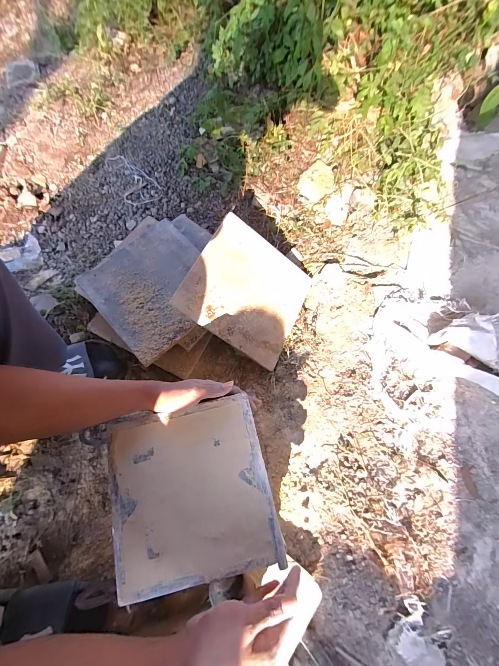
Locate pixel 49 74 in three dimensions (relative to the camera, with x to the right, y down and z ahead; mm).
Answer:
(-605, -779, 776)

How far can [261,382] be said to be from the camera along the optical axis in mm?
578

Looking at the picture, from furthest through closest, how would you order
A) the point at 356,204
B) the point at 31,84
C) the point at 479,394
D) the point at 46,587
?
the point at 31,84
the point at 356,204
the point at 479,394
the point at 46,587

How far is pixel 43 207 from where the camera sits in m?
0.692

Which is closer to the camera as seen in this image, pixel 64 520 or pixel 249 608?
pixel 249 608

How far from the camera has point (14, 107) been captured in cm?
74.5

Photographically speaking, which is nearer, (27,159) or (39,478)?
(39,478)

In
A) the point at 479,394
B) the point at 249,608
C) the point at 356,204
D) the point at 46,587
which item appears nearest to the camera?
the point at 249,608

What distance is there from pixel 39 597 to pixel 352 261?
885mm

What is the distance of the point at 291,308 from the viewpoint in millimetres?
623

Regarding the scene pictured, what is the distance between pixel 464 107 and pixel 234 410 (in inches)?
42.88

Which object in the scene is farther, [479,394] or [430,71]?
[430,71]

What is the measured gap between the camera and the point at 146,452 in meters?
0.399

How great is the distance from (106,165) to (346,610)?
3.635ft

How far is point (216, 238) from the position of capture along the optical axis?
541mm

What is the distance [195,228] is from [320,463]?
1.882ft

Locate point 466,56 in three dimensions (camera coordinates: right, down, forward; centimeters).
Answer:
(53.5, -68.6, 70.2)

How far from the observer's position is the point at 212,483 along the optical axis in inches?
15.35

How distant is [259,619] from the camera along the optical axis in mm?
290

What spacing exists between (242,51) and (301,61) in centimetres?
26.7

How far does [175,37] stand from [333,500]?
128.6 centimetres

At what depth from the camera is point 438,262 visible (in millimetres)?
687

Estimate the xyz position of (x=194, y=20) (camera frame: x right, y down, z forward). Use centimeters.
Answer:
(-17.5, -97.8, 83.3)
